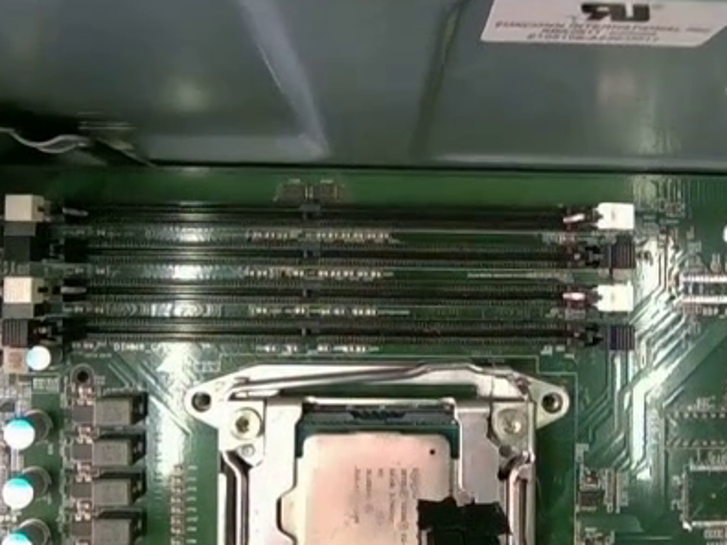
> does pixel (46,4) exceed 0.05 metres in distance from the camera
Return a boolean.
true
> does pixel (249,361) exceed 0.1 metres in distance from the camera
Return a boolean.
true
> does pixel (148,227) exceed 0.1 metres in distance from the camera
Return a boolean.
true
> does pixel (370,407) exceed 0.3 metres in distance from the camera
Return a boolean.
false
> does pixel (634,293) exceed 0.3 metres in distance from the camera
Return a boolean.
false
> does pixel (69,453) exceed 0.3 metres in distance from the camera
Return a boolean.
false
